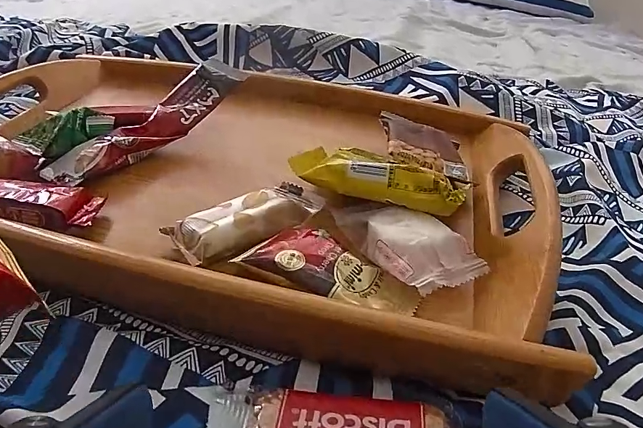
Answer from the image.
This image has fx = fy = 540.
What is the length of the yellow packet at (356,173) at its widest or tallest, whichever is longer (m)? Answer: It measures roughly 0.082 m.
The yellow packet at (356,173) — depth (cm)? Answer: Depth: 23.6 cm.
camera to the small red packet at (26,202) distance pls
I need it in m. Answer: Its depth is about 0.218 m.
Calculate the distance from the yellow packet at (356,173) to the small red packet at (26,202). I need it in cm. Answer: Approximately 14.9 cm.
